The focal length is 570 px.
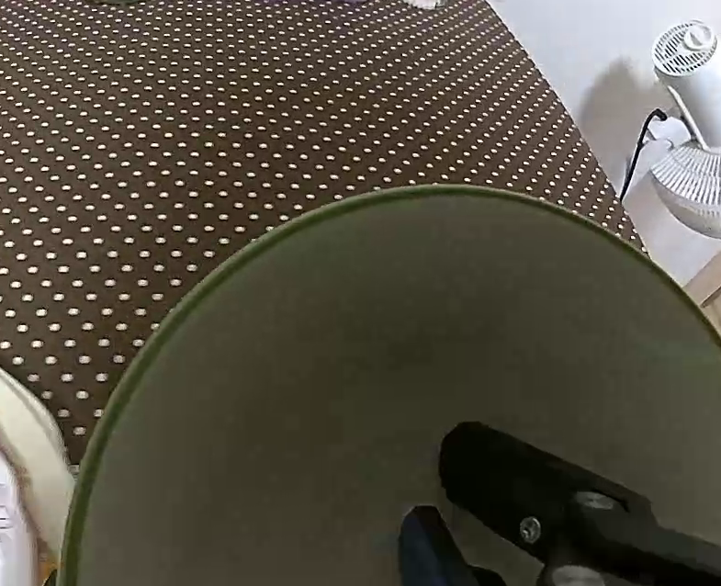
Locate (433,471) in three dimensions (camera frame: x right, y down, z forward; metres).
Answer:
(0.017, 0.039, 0.120)

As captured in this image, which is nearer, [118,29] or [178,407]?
[178,407]

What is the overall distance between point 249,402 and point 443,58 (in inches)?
16.92

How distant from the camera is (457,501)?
11.5 cm

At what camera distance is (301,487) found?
103 mm

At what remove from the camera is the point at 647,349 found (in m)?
0.10

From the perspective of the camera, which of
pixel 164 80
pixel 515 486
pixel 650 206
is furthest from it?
pixel 650 206

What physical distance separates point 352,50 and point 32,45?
0.25 m

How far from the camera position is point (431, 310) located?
0.11 metres

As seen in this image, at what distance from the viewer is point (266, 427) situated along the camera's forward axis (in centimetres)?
9.2

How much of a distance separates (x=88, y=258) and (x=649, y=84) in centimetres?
84.5

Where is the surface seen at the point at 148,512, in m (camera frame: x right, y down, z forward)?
(-0.027, 0.029, 0.066)

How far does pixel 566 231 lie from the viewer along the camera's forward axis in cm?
9.8

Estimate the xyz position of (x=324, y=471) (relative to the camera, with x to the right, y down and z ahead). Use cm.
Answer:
(-0.7, 3.5, 10.6)

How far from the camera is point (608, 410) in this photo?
0.11 m

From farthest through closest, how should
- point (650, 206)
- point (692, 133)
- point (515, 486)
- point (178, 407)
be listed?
point (650, 206)
point (692, 133)
point (515, 486)
point (178, 407)

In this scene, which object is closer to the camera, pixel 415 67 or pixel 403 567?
pixel 403 567

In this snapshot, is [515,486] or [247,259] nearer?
[247,259]

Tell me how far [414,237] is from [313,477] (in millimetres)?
49

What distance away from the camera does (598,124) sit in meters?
0.83

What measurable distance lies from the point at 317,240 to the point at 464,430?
5.7 cm

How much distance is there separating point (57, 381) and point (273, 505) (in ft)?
0.56

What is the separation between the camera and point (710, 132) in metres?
0.59
